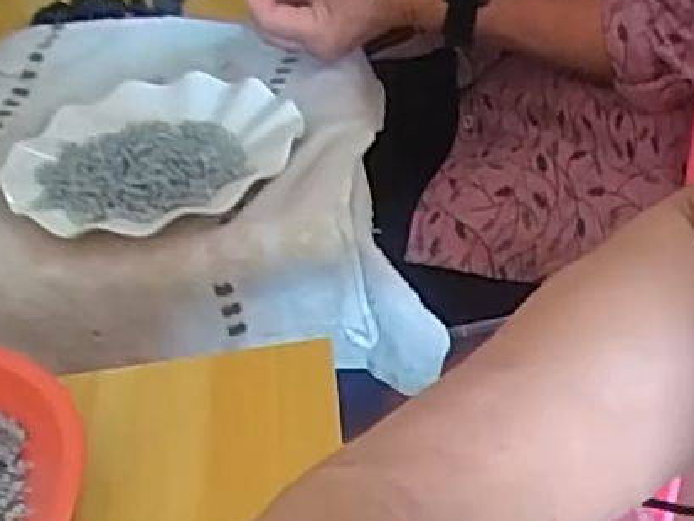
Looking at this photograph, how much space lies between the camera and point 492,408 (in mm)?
279

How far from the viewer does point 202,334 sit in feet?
1.931

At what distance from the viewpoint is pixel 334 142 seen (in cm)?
62.6

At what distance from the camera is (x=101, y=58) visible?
0.788m

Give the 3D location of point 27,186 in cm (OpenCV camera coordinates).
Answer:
(-19.9, -4.6, 61.9)

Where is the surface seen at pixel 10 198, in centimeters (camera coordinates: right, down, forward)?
(-20.6, -3.8, 61.0)

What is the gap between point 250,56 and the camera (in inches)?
30.05

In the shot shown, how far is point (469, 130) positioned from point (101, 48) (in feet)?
1.003

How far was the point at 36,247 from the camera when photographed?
0.577m

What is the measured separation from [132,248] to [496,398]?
1.102 feet

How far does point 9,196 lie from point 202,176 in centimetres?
11.9

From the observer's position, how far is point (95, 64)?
78.6cm

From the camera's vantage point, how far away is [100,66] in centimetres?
78.4

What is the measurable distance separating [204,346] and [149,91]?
20.7 centimetres

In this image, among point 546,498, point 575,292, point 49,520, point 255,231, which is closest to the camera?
point 546,498

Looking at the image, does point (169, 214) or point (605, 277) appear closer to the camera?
point (605, 277)

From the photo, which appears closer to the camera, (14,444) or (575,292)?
(575,292)

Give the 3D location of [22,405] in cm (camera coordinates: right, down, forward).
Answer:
(-13.6, 6.1, 41.4)

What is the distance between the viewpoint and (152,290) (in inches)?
22.48

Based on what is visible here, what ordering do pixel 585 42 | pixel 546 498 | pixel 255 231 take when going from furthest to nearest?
pixel 585 42 → pixel 255 231 → pixel 546 498

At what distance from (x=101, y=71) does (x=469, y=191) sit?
12.19 inches

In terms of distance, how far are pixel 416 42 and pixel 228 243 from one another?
0.365 m
